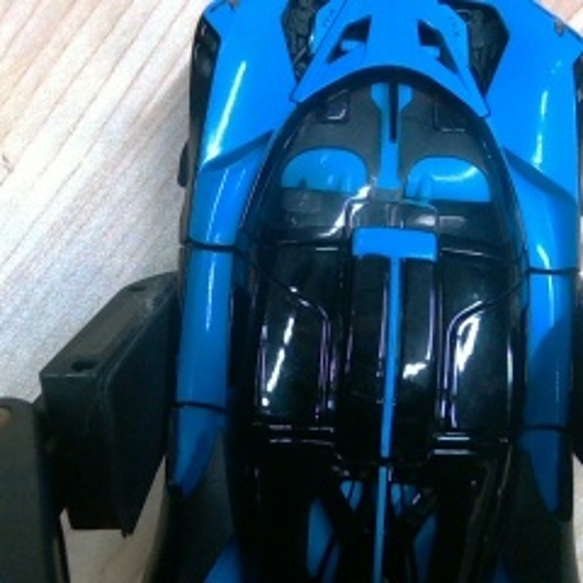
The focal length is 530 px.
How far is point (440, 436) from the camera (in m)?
0.068
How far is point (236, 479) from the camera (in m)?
0.070
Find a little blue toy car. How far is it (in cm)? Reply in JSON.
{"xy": [382, 156], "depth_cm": 7.3}
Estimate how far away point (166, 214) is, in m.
0.109
